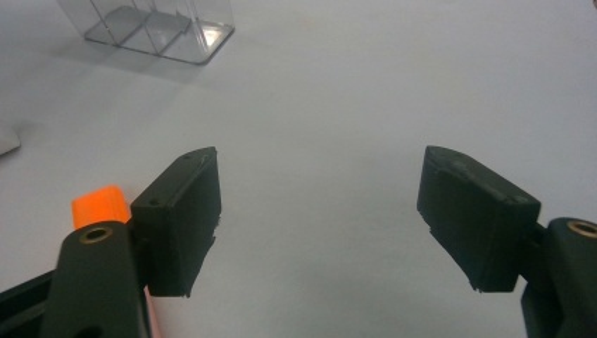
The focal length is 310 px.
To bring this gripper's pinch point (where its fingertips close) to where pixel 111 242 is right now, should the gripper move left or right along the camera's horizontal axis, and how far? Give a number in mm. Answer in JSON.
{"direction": "left", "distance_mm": 49}

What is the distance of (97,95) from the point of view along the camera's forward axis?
0.228 m

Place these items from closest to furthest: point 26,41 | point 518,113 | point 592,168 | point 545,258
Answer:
point 545,258 → point 592,168 → point 518,113 → point 26,41

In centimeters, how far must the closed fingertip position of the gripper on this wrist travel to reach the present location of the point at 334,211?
6.0

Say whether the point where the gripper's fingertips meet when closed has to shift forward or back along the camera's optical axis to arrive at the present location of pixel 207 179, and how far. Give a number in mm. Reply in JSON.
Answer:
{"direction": "back", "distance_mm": 21}

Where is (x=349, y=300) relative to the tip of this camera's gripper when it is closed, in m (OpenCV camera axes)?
(0.016, 0.055, 0.031)

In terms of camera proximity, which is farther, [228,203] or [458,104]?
[458,104]

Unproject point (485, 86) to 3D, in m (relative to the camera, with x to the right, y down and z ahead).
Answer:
(0.136, -0.060, 0.220)

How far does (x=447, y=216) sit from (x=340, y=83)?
0.160 m

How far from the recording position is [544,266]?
64 mm

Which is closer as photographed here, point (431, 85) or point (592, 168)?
point (592, 168)

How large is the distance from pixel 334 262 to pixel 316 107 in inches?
4.25

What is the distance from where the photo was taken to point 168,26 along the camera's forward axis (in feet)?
0.721

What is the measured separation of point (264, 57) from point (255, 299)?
18.4cm

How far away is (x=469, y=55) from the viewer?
240 millimetres

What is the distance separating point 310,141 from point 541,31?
0.224m

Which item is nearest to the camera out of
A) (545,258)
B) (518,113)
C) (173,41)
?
(545,258)

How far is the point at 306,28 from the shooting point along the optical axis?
268 mm

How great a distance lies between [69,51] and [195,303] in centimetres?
24.9

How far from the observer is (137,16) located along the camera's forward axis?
22.3 cm

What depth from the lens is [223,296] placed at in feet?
0.479

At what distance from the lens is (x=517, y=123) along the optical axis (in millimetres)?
200

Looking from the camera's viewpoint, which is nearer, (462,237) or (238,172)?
(462,237)

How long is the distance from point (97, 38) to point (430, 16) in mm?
292

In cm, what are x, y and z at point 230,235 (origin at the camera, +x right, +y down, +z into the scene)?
(-3.6, 3.6, 16.3)

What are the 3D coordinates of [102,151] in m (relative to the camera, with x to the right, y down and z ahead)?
(-0.127, -0.011, 0.197)

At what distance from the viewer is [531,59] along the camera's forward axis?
234 mm
